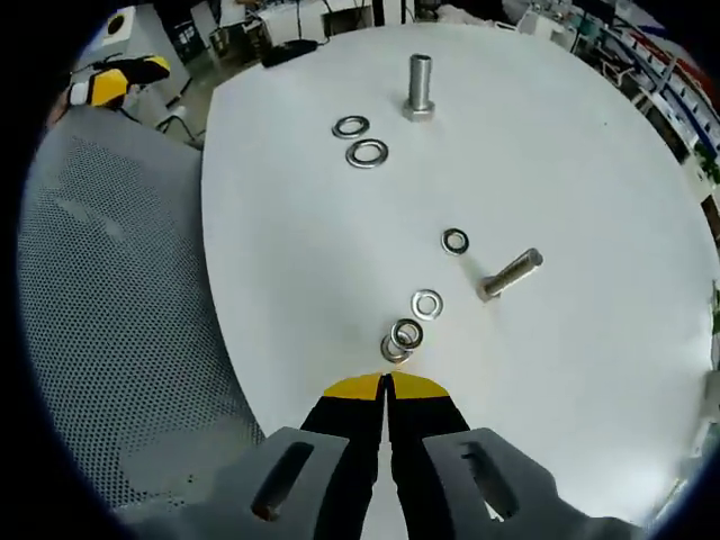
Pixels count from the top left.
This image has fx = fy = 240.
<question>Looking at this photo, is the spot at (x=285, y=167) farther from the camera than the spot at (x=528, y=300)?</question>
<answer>Yes</answer>
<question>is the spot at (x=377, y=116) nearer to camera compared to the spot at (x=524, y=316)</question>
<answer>No</answer>
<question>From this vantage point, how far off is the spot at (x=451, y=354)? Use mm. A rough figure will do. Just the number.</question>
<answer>136</answer>
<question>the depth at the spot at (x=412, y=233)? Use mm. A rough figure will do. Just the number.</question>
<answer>162</answer>
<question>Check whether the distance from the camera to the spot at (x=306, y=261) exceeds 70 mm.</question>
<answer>Yes</answer>
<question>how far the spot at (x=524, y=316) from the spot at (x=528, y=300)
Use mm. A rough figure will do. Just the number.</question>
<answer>12</answer>
